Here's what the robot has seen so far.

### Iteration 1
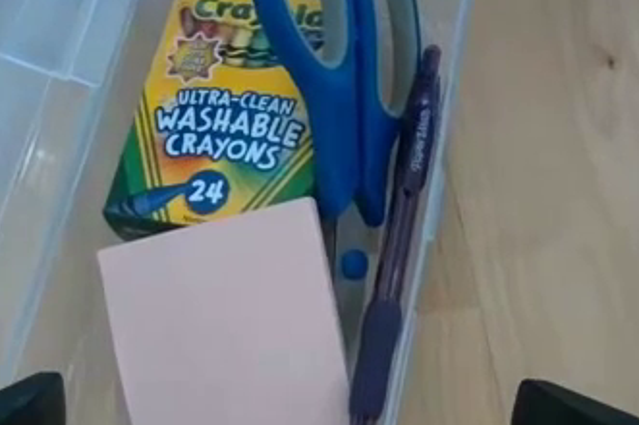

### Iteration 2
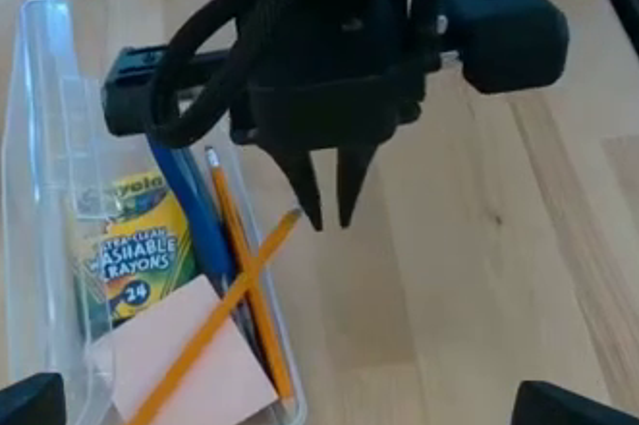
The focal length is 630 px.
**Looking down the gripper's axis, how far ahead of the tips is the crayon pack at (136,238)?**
~260 mm

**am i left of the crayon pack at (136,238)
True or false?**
false

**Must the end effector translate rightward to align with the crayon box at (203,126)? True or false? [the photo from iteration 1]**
false

